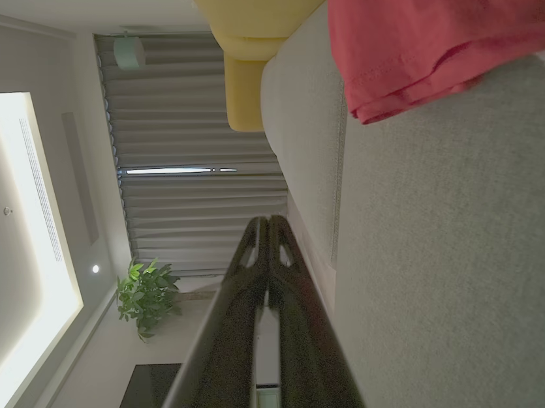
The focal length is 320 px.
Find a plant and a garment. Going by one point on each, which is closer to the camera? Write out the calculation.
Plant: at (147, 289), depth ≈ 337.2 cm
Garment: at (451, 6), depth ≈ 11.6 cm
Comparison: 11.6 < 337.2
Closer to the camera: garment
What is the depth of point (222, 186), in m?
3.885
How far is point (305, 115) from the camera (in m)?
0.685
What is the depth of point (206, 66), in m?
3.404
